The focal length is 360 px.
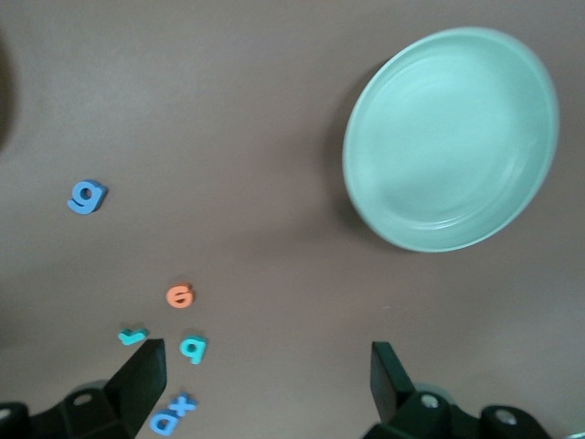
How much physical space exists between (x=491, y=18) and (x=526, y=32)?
0.122 feet

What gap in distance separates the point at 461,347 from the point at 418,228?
0.580 ft

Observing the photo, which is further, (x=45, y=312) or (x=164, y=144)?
(x=45, y=312)

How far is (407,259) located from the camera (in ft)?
1.25

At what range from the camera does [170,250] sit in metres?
0.36

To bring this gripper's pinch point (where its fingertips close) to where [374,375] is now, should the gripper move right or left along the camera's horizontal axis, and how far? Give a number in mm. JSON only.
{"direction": "right", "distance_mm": 43}

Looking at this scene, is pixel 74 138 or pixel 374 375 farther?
pixel 74 138

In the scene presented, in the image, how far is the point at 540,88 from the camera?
12.33 inches

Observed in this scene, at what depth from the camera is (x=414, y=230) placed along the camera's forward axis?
0.36 m

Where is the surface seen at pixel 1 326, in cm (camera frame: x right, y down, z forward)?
(-30.8, 11.0, 36.8)

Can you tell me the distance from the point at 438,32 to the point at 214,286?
32.4cm

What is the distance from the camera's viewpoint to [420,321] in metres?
0.41

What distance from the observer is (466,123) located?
33.5cm

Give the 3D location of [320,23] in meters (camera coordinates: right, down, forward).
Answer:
(0.022, -0.170, 0.302)

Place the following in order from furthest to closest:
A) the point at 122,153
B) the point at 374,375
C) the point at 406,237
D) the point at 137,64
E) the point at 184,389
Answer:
the point at 184,389, the point at 406,237, the point at 122,153, the point at 137,64, the point at 374,375

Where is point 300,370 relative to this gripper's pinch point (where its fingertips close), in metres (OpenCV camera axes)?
(0.017, 0.118, 0.255)

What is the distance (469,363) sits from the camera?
434mm

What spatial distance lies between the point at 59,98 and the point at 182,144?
0.11 meters

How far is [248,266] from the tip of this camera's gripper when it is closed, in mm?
210

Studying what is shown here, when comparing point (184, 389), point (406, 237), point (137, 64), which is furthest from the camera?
point (184, 389)

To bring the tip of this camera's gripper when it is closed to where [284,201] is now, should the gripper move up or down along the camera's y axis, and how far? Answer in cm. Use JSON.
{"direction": "up", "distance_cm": 7.9}

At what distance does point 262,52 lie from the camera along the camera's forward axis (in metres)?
0.31

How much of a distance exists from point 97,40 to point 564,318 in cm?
57.5

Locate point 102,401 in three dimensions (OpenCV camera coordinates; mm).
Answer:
(-59, 55, 107)

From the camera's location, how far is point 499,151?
0.35 m

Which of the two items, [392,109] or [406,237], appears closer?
[392,109]

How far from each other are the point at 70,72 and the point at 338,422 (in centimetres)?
48.2
